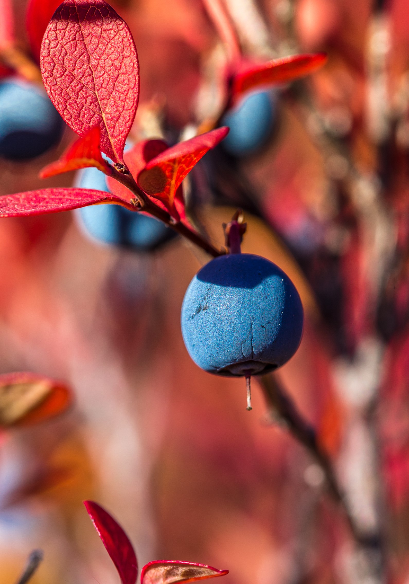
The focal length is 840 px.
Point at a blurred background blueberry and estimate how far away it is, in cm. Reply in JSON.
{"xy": [118, 220], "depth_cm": 7.5}
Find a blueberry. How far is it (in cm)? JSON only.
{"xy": [242, 316], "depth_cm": 5.8}
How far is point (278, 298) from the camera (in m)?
0.059
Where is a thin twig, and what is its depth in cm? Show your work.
Pixel: (308, 442)
Endpoints: (266, 375), (367, 545)
Span in pixels = sqrt((367 - 266)^2 + (545 - 375)^2) = 198 px
Actual span: about 1.8 cm
Depth = focal length * actual span / span in pixels = 840 * 1.8 / 198 = 7.6 cm
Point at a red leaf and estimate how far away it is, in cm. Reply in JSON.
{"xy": [277, 71], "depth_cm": 6.8}
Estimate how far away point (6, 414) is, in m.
0.073
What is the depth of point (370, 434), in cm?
9.9
